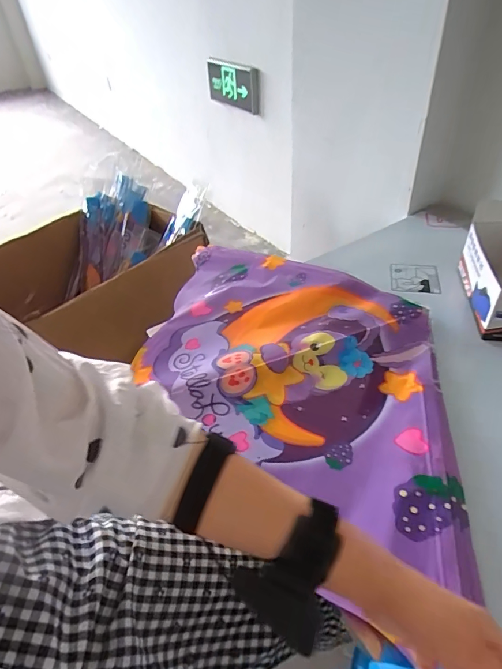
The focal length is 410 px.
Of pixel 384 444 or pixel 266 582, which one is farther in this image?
pixel 384 444

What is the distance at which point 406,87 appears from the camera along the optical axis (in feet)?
2.664

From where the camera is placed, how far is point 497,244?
2.558 ft

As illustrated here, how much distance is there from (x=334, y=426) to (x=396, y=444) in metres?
0.085

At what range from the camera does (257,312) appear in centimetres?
78.0

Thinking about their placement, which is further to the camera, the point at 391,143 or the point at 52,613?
the point at 391,143

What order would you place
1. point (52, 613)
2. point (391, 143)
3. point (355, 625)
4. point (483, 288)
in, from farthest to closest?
point (391, 143) > point (483, 288) > point (355, 625) > point (52, 613)

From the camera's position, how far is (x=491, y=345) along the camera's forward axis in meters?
0.697

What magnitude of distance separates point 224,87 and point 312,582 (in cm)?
189.3

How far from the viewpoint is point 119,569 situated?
41.6 centimetres

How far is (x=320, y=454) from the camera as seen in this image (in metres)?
0.560

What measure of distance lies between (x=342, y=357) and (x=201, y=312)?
288mm

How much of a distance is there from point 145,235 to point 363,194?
72.9cm

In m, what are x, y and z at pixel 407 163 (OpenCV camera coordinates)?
(0.418, -0.456, 1.107)

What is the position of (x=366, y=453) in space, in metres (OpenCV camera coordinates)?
(0.154, 0.158, 0.555)

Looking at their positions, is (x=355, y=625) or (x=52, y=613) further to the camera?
(x=355, y=625)

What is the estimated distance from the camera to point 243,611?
1.562 ft

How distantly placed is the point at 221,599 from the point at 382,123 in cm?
103.6

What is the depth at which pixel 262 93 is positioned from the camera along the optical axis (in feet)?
5.005

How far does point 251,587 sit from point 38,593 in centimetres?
17.7

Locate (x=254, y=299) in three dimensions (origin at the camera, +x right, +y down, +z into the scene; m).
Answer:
(0.007, -0.069, 0.814)

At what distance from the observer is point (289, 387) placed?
64.7 cm

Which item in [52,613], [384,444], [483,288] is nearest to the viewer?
[52,613]
